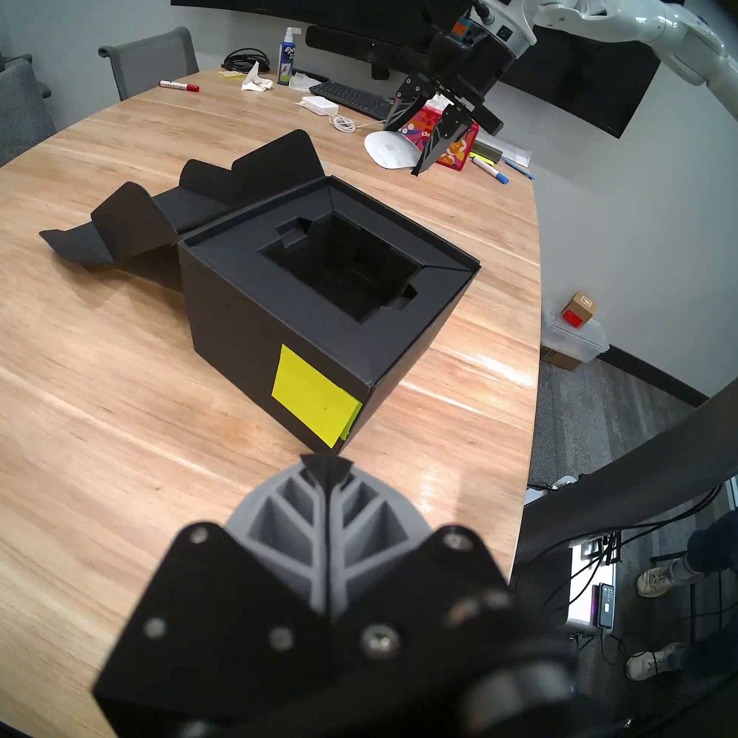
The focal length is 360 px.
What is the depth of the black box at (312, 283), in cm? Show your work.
True span ≈ 26.6 cm
Edge pixels: (231, 381), (380, 202)
Span in the image = √((380 − 231)² + (381 − 202)²) = 233 px
Distance from the camera = focal length × true span ÷ span in the image = 360 × 26.6 ÷ 233 = 41.1 cm
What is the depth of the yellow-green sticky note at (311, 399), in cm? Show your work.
True span ≈ 8.4 cm
Edge pixels: (276, 372), (349, 428)
Span in the image = √((349 − 276)² + (428 − 372)²) = 92 px
Distance from the camera = focal length × true span ÷ span in the image = 360 × 8.4 ÷ 92 = 32.9 cm
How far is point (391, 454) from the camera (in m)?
0.395
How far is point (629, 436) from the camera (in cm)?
150.8
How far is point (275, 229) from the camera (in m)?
0.355
